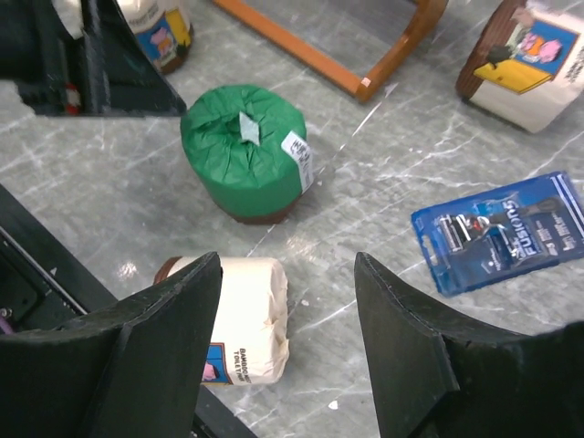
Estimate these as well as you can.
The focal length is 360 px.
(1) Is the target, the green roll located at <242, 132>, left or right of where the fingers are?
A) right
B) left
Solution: B
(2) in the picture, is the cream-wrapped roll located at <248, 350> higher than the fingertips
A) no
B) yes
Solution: A
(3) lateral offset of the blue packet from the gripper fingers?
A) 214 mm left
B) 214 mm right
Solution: B
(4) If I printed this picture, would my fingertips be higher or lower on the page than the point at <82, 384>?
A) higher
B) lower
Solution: A
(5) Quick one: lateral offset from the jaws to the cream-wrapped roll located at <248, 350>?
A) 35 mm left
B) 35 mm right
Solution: A
